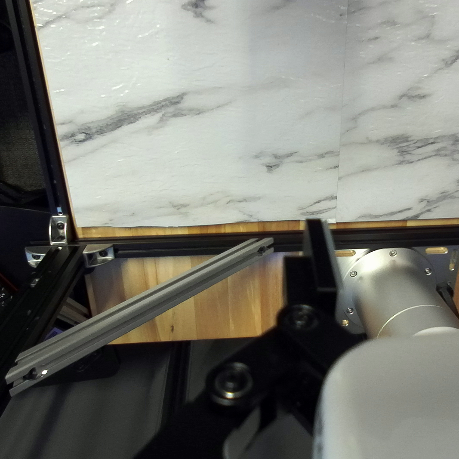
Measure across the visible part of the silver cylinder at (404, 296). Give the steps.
Real span ≈ 9.3 cm
Endpoints: (361, 321), (433, 281)
Span in pixels = √((433 - 361)² + (321 - 281)²) = 82 px
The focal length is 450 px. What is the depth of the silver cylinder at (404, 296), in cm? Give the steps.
Distance = focal length · real span / span in pixels = 450 · 9.3 / 82 = 51.0 cm
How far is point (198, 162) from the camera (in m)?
0.51
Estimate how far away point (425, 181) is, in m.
0.54
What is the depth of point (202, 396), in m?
0.09
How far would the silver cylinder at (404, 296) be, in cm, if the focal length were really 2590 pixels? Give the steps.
Distance = focal length · real span / span in pixels = 2590 · 9.3 / 82 = 293.7 cm
